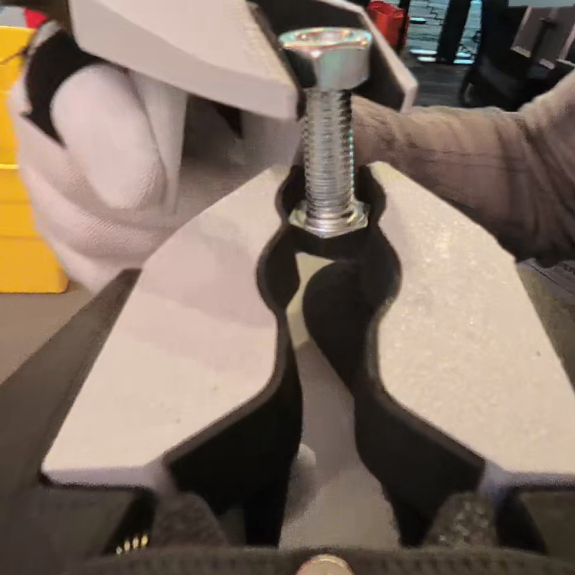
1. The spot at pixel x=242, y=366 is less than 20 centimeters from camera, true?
Yes.
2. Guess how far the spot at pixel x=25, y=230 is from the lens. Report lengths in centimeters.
32.0 centimeters.
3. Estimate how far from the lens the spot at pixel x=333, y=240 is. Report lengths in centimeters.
10.7 centimeters.
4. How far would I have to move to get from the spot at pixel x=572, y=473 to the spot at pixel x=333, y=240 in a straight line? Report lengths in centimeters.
5.9 centimeters.
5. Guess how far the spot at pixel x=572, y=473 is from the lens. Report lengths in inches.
2.5 inches.
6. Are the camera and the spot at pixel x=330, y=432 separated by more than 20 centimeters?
Yes.
